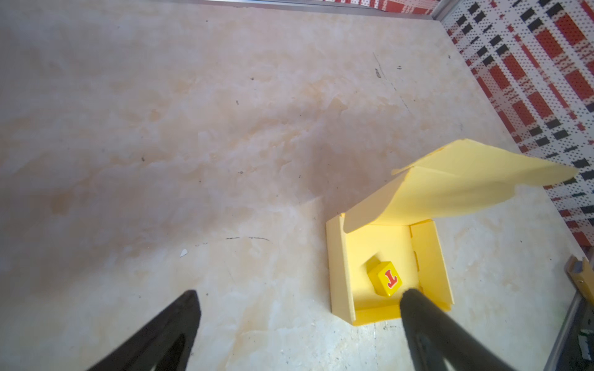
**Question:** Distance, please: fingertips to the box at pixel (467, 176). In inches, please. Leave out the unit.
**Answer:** 7

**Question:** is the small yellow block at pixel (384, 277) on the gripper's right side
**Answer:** Yep.

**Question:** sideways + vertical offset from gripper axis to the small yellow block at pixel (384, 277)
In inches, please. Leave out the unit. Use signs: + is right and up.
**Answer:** (4, -5)

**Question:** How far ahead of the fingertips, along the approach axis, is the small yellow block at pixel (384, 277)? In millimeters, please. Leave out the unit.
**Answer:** 122

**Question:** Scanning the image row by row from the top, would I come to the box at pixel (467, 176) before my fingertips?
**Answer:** Yep.

